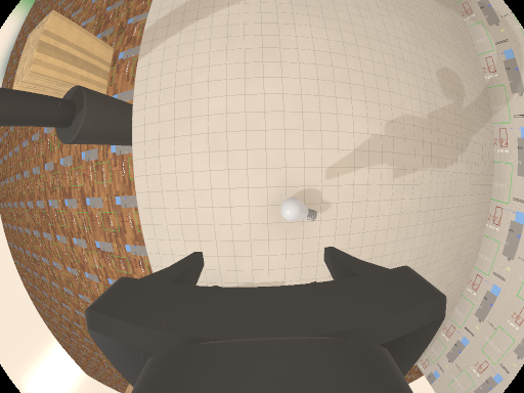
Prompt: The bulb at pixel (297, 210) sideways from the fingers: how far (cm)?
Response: right 3.4 cm

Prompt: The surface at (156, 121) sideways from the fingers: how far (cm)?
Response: left 12.5 cm

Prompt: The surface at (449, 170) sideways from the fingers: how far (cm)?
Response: right 30.8 cm

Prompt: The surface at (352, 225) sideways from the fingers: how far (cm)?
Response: right 11.2 cm

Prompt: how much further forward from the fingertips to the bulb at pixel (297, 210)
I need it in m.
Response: roughly 0.069 m

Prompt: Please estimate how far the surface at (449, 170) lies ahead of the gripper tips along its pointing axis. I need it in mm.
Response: roughly 95 mm

